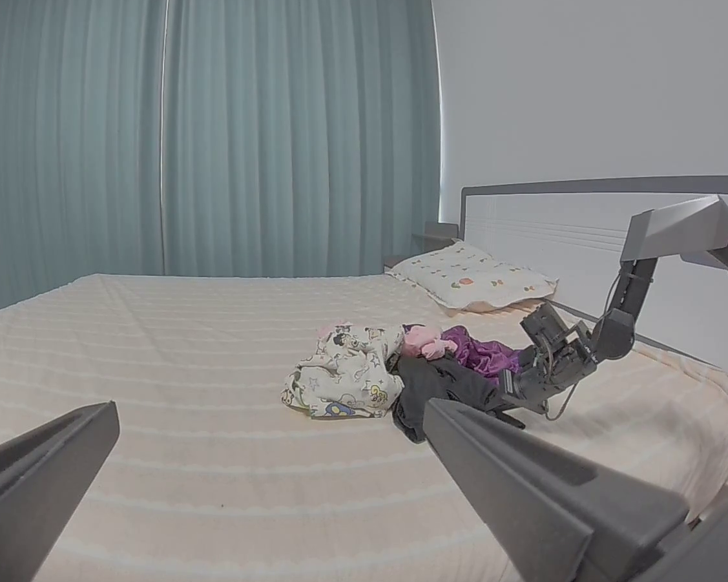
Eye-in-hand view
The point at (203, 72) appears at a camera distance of 5.0ft.
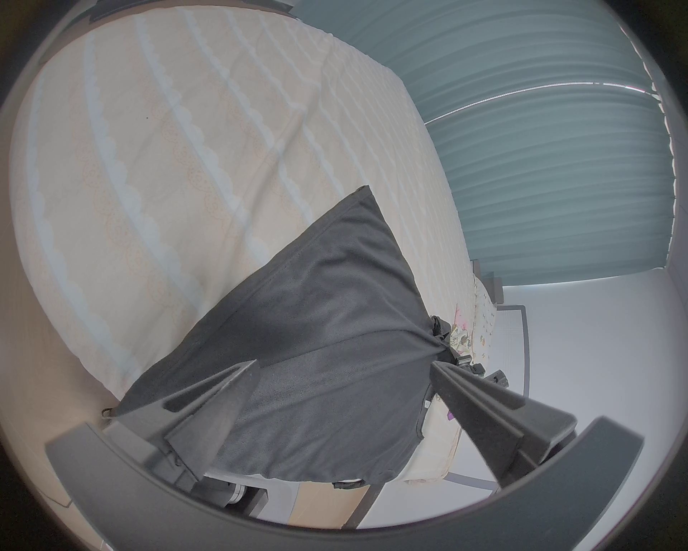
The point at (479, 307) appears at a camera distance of 3.8ft.
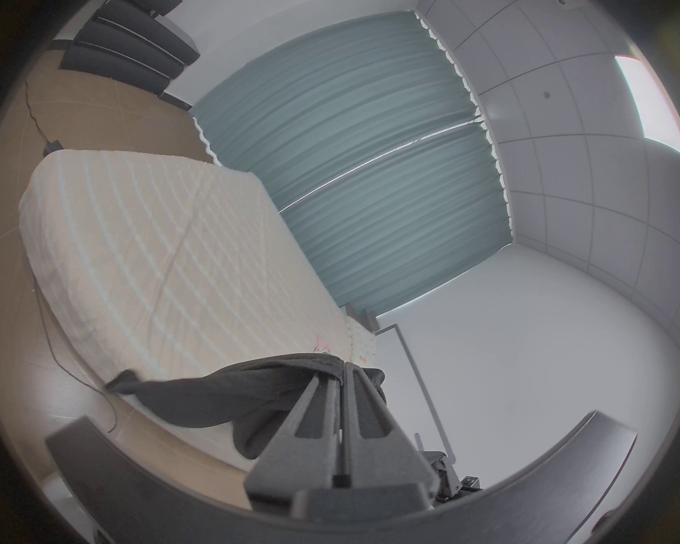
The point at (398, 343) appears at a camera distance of 5.8ft.
